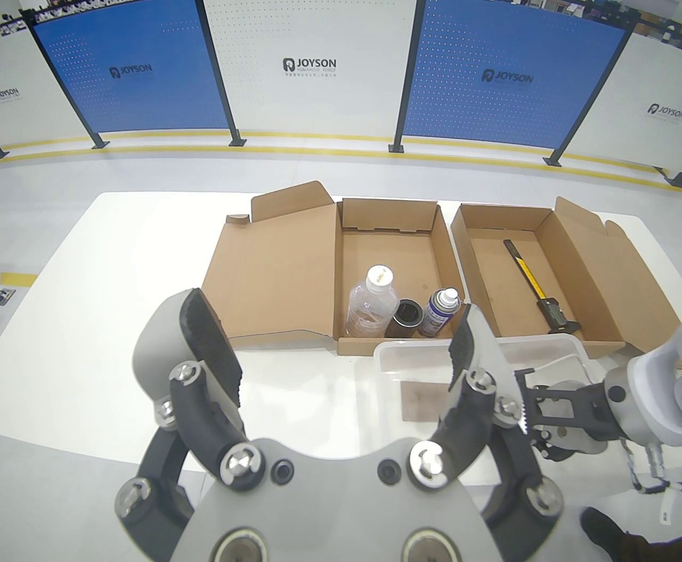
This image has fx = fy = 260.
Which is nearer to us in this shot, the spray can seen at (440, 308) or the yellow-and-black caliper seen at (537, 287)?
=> spray can
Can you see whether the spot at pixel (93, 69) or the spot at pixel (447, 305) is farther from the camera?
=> spot at pixel (93, 69)
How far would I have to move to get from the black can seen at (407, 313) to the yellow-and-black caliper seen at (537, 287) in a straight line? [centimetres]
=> 30.7
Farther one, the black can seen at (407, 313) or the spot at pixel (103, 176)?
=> spot at pixel (103, 176)
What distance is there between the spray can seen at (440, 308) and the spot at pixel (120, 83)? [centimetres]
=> 311.4
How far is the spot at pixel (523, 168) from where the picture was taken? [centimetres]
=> 215.6
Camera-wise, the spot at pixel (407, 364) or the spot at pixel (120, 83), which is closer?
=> spot at pixel (407, 364)
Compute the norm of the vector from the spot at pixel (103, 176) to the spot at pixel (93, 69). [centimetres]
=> 85.6
